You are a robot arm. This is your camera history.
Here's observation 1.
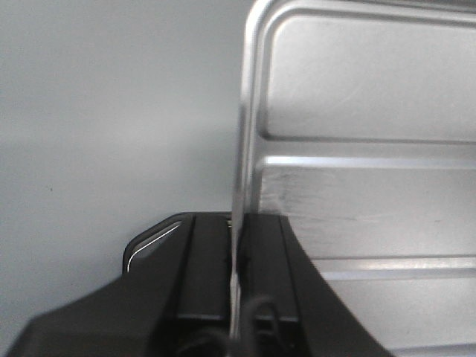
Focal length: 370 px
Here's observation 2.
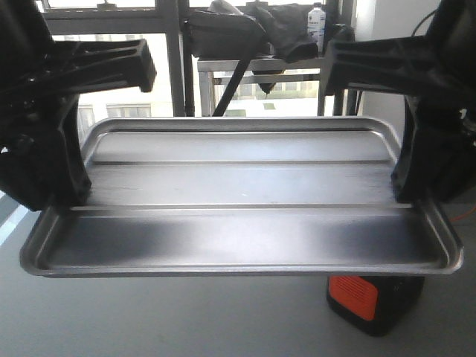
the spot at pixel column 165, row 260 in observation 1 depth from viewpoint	9cm
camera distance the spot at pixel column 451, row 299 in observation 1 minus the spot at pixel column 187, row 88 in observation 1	-76cm
